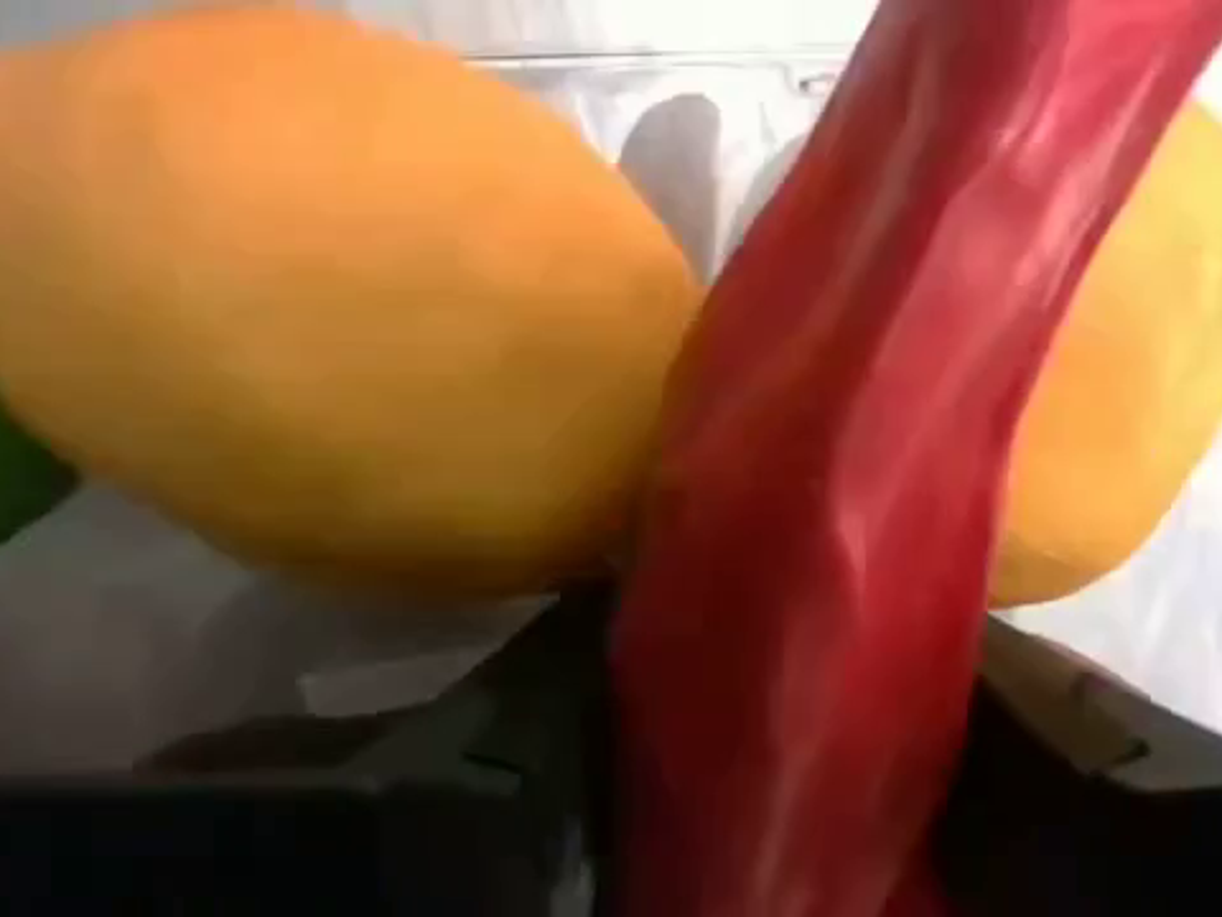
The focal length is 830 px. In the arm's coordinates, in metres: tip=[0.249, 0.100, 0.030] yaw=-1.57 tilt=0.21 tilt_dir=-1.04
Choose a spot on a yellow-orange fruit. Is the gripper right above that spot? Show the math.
Yellow-orange fruit: at (281, 304)
Where the gripper would land: (751, 605)
Error right in the image ~ -0.050 m
Error up in the image ~ 0.040 m
Image right, in the arm's axes = (cos(yaw), sin(yaw)) = (cos(-1.57), sin(-1.57)) = (0.001, -1.000)
Image up, in the arm's axes = (-sin(yaw), cos(yaw)) = (1.000, 0.001)
Move = error right * image right + error up * image up = -0.050 * (0.001, -1.000) + 0.040 * (1.000, 0.001) = (0.040, 0.050) m
Target = tip + move = (0.249, 0.100) + (0.040, 0.050) = (0.289, 0.150) m
Length of the move = sqrt(0.040**2 + 0.050**2) = 0.064 m
Lined up (within 0.02 m)? 0.064 >= 0.02, so no
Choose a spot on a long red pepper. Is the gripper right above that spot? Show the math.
Long red pepper: at (866, 485)
Where the gripper would land: (751, 605)
Error right in the image ~ -0.003 m
Error up in the image ~ 0.027 m
Image right, in the arm's axes = (cos(yaw), sin(yaw)) = (cos(-1.57), sin(-1.57)) = (0.001, -1.000)
Image up, in the arm's axes = (-sin(yaw), cos(yaw)) = (1.000, 0.001)
Move = error right * image right + error up * image up = -0.003 * (0.001, -1.000) + 0.027 * (1.000, 0.001) = (0.027, 0.003) m
Target = tip + move = (0.249, 0.100) + (0.027, 0.003) = (0.276, 0.103) m
Length of the move = sqrt(0.027**2 + 0.003**2) = 0.027 m
Lined up (within 0.02 m)? 0.027 >= 0.02, so no
